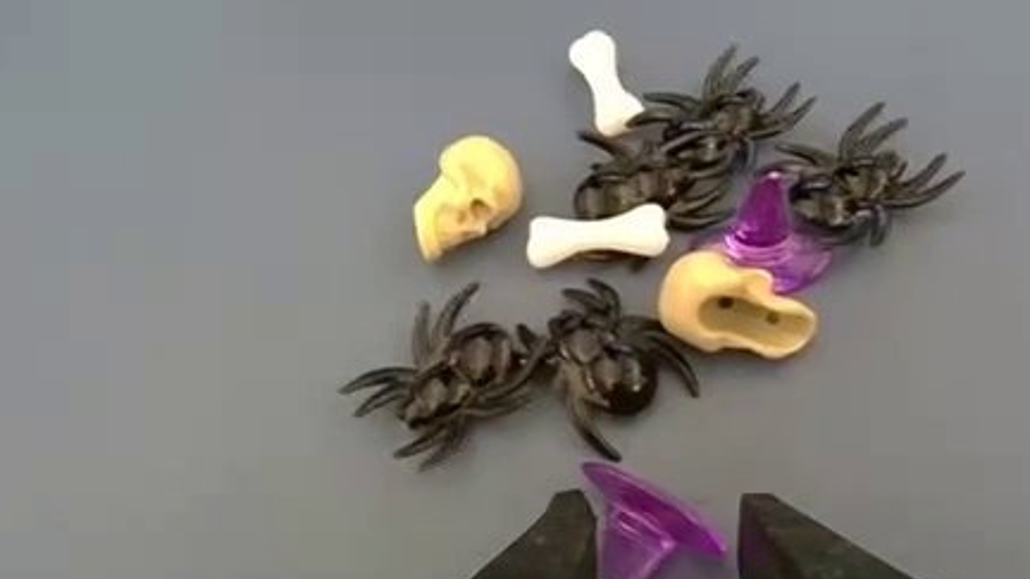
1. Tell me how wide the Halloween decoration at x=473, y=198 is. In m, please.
My estimate is 0.021 m.
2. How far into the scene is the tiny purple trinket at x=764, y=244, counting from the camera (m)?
Roughly 0.126 m.
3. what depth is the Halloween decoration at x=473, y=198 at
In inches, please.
That's 5.3 in.
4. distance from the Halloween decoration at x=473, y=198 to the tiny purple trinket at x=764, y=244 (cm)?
I get 5.0 cm.
